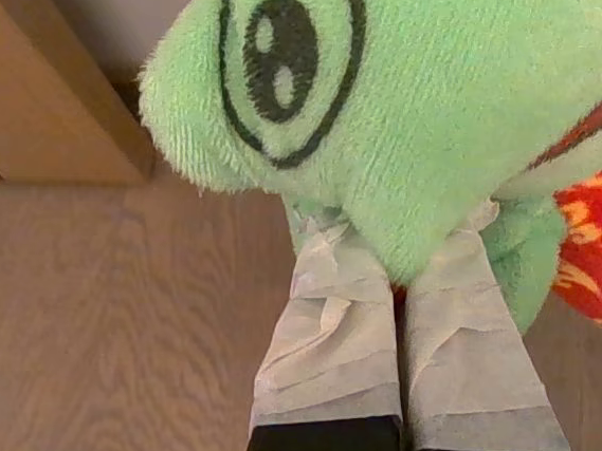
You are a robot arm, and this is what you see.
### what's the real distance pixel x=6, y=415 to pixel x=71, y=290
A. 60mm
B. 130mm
B. 130mm

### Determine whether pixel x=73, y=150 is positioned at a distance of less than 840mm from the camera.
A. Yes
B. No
A. Yes

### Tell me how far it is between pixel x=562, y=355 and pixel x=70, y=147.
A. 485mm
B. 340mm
A. 485mm

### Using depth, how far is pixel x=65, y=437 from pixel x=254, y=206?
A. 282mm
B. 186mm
A. 282mm

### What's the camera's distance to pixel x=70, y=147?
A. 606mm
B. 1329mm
A. 606mm

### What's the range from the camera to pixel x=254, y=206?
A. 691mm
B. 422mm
A. 691mm

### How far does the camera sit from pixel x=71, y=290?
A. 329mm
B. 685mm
B. 685mm

